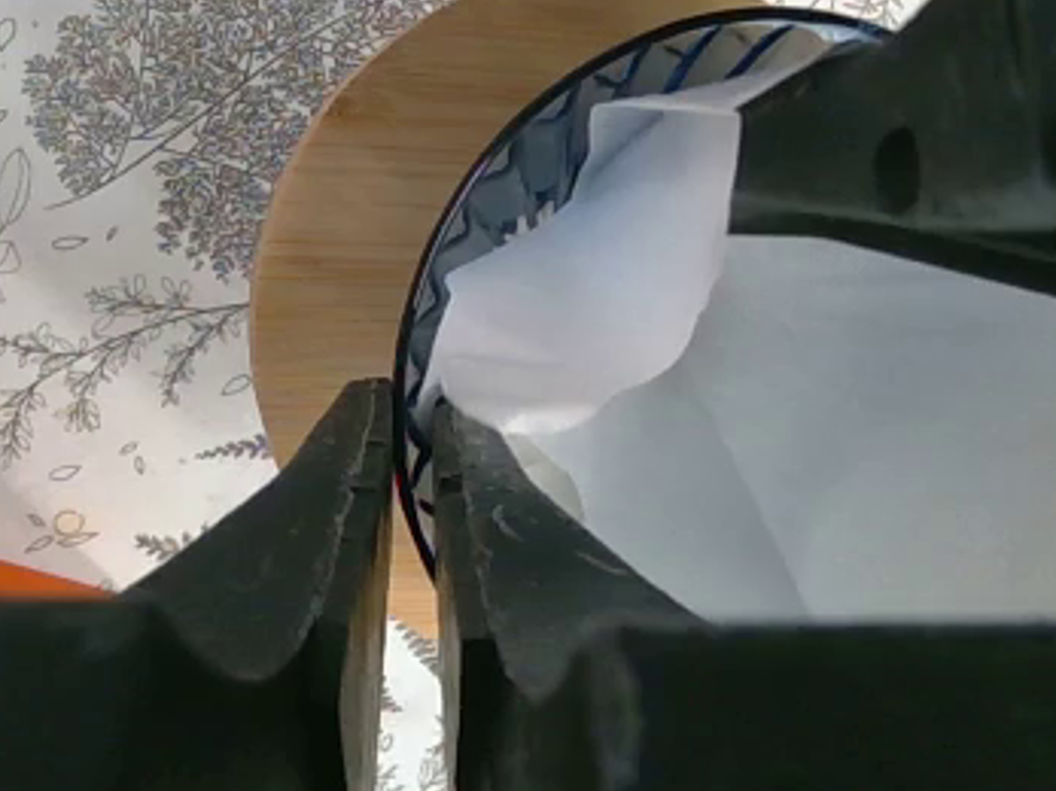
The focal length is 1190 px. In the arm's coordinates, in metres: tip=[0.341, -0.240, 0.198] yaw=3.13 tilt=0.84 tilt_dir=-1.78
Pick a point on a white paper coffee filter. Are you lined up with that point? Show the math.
White paper coffee filter: at (807, 430)
Spot straight below the gripper: (409, 414)
Offset right in the image: about 0.057 m
Offset up in the image: about -0.003 m
Image right, in the arm's axes = (cos(yaw), sin(yaw)) = (cos(3.13), sin(3.13)) = (-1.000, 0.012)
Image up, in the arm's axes = (-sin(yaw), cos(yaw)) = (-0.012, -1.000)
Move = offset right * image right + offset up * image up = 0.057 * (-1.000, 0.012) + (-0.003) * (-0.012, -1.000) = (-0.057, 0.004) m
New position = tip + move = (0.341, -0.240) + (-0.057, 0.004) = (0.284, -0.236) m
Distance to move = sqrt((-0.057)^2 + 0.004^2) = 0.057 m
Lined up (within 0.02 m)? 0.057 >= 0.02, so no
